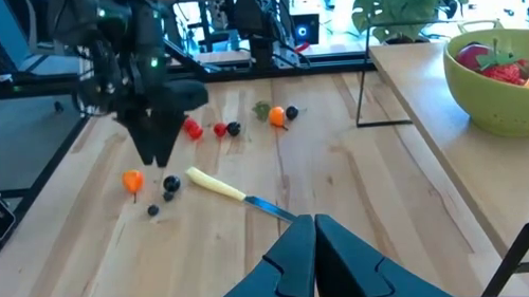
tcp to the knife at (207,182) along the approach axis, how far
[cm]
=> 38 cm
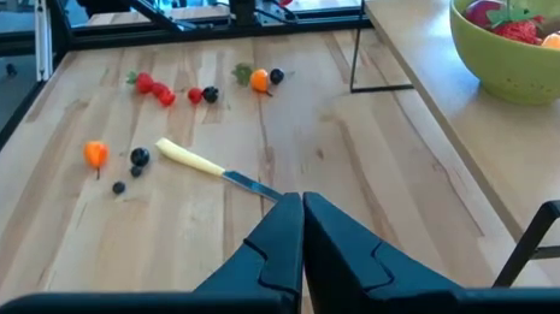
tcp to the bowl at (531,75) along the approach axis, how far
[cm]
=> 19 cm
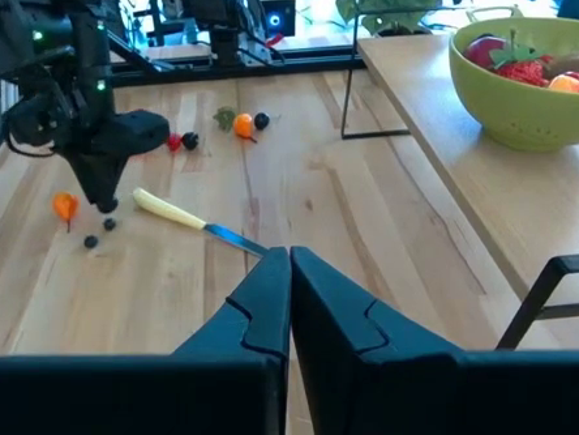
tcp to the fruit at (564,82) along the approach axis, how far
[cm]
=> 19 cm
